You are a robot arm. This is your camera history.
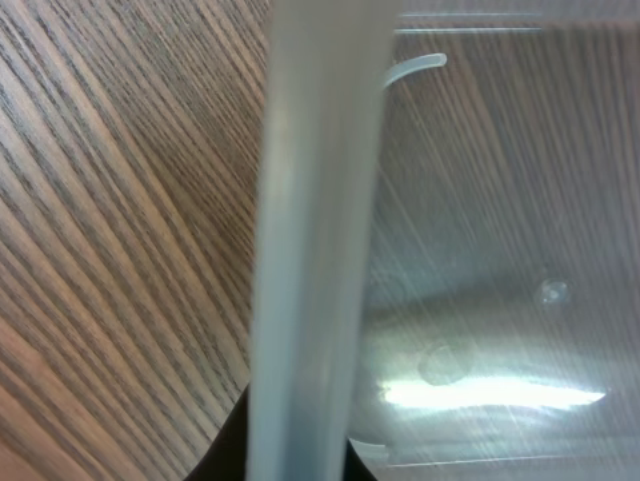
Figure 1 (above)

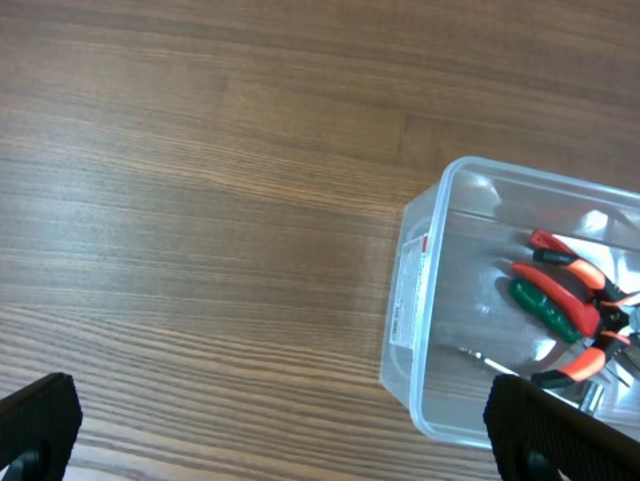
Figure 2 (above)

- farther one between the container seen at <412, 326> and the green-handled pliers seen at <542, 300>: the green-handled pliers
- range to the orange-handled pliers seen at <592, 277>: 15 in
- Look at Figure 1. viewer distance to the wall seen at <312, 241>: 5 in
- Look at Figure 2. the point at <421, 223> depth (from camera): 12 in
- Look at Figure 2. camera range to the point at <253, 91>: 15 in
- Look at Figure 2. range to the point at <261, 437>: 13 in
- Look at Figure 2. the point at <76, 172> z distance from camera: 13 in
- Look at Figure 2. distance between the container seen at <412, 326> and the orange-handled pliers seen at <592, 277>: 7 in
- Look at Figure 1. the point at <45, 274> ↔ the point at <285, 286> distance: 3 in
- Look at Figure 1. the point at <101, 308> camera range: 5 in
